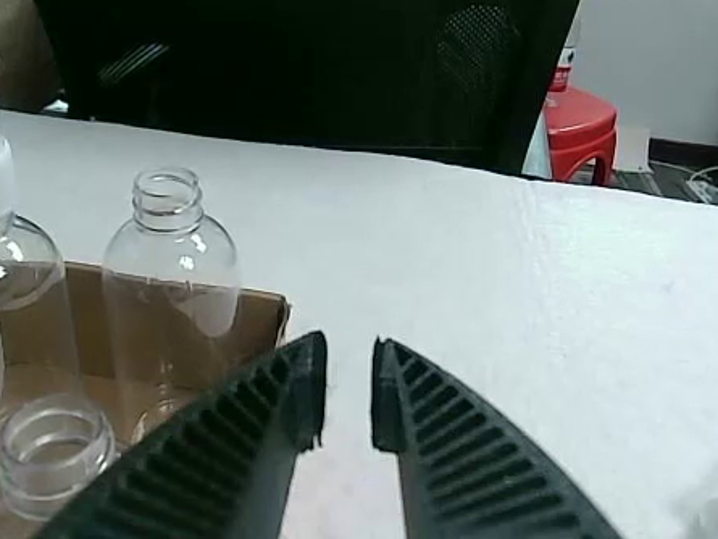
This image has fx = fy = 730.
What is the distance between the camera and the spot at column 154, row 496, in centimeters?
9 cm
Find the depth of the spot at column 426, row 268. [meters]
0.42 m
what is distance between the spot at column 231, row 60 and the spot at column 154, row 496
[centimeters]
60 cm
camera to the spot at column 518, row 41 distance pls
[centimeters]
58 cm
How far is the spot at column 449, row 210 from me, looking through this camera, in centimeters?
48 cm
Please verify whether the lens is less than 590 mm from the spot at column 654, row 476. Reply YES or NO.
YES
